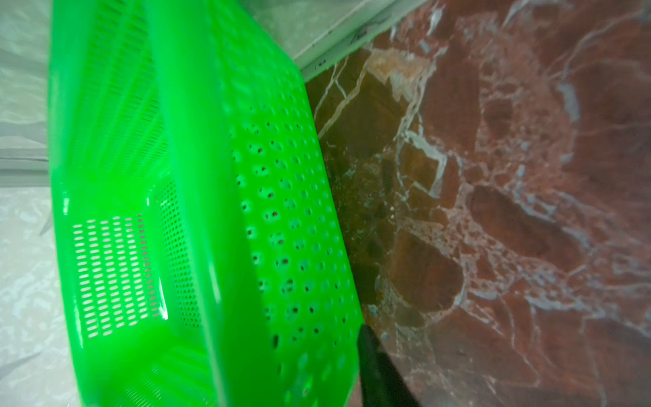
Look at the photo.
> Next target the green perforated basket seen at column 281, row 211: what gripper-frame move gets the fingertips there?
Left by 0.5 inches; up by 1.8 inches; forward by 0.6 inches.
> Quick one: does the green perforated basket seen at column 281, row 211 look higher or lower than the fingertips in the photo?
Higher.
